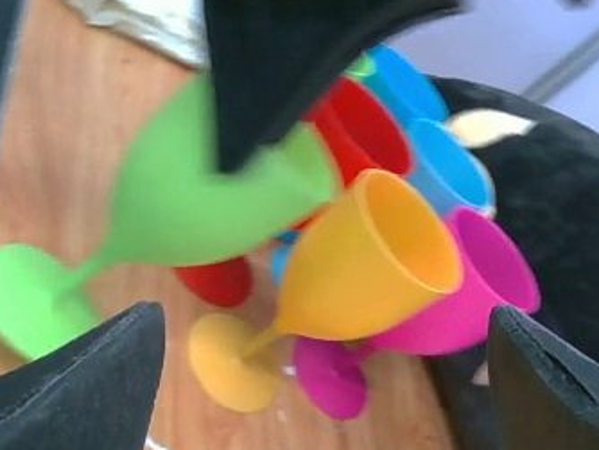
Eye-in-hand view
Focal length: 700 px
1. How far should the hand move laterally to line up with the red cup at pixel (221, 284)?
9.0 cm to the left.
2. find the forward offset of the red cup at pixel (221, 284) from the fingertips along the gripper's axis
Close to 21.8 cm.
